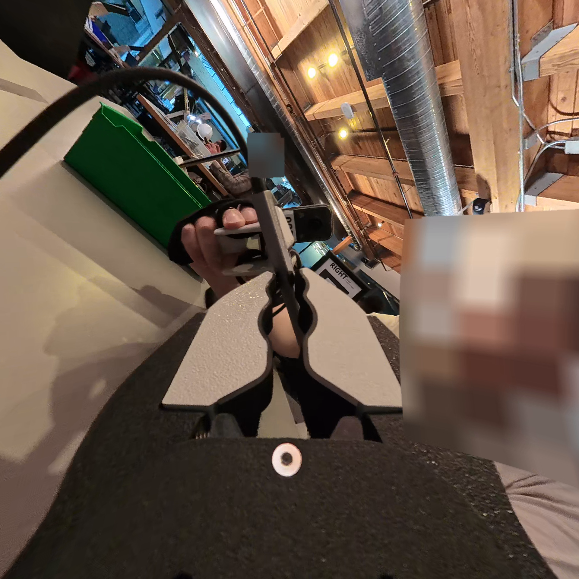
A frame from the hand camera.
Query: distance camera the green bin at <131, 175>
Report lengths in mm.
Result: Its depth is about 382 mm.
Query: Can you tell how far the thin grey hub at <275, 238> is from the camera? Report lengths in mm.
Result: I'd estimate 128 mm.
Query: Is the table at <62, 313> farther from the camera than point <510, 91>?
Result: No.
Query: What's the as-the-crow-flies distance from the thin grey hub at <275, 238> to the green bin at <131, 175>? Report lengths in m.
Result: Best guess: 0.381 m.
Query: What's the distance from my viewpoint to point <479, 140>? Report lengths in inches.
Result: Looks like 89.3 in.
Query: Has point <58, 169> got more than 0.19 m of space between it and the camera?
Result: Yes.
